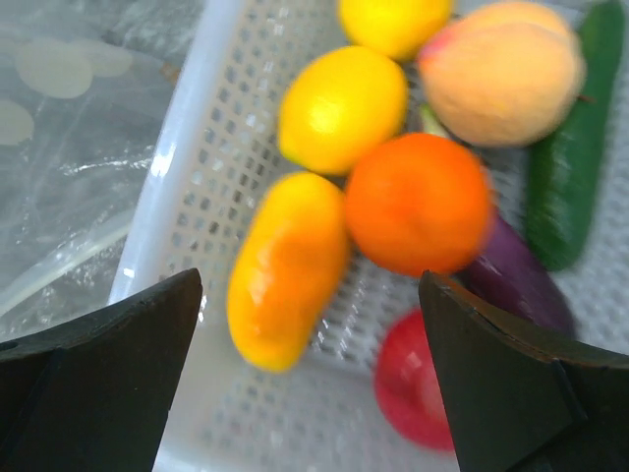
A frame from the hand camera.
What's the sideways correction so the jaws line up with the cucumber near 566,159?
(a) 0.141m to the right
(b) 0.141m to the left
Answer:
a
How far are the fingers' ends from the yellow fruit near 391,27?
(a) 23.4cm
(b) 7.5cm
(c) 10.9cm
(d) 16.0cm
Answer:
d
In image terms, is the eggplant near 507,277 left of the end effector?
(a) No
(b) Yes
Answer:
a
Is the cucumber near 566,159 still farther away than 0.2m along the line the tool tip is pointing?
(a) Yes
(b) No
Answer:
b
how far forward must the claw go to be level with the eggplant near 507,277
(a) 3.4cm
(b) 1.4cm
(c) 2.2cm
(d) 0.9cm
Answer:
a
